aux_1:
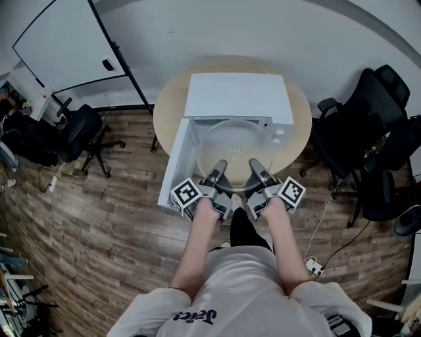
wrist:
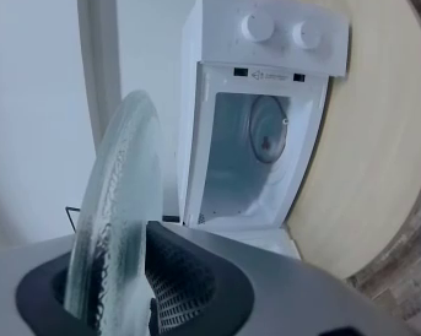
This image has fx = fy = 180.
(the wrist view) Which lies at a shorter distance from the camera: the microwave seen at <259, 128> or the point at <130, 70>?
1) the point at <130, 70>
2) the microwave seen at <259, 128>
2
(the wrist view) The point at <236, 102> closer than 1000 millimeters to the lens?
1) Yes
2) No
1
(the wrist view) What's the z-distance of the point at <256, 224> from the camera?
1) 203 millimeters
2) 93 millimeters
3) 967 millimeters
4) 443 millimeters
4
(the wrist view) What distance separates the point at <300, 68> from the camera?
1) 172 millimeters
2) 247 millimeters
2
